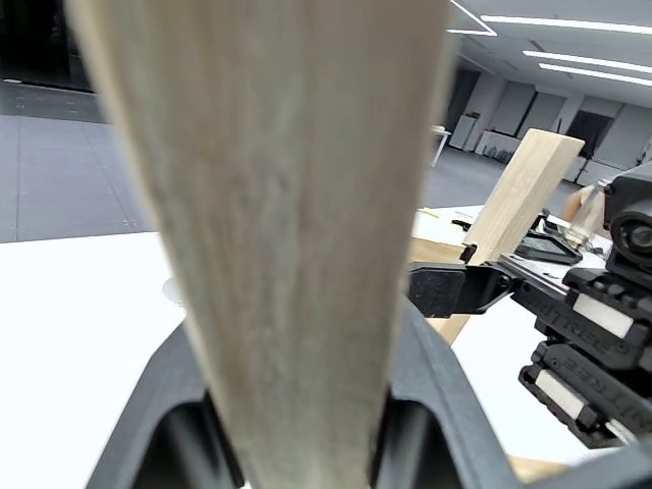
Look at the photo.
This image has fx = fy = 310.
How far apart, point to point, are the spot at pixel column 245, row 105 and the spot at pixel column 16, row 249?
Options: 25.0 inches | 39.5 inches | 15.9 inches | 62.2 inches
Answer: 15.9 inches
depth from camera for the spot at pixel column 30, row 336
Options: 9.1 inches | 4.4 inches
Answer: 9.1 inches
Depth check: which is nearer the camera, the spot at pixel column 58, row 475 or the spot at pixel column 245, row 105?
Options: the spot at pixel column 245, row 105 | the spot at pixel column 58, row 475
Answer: the spot at pixel column 245, row 105
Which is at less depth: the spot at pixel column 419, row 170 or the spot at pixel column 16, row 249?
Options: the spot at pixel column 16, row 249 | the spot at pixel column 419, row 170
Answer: the spot at pixel column 419, row 170
